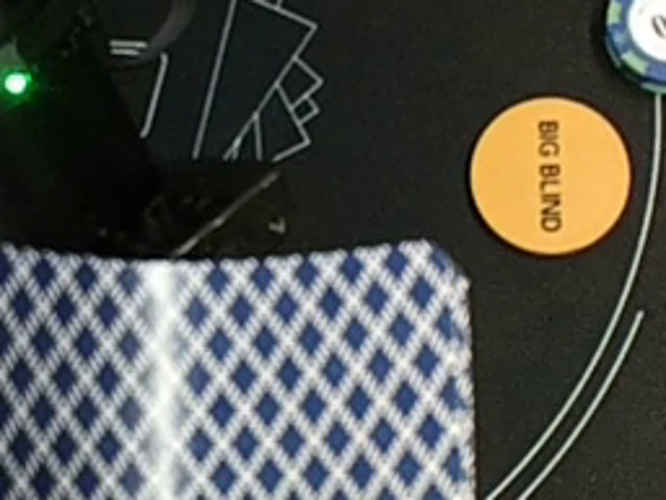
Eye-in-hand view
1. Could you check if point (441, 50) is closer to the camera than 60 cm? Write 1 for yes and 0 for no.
1
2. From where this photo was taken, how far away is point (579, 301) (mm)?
~250 mm
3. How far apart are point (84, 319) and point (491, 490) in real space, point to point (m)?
~0.199 m
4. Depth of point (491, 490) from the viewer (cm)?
~24.2 cm
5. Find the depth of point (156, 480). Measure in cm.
~6.4 cm
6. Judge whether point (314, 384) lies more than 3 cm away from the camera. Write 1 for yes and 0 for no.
1
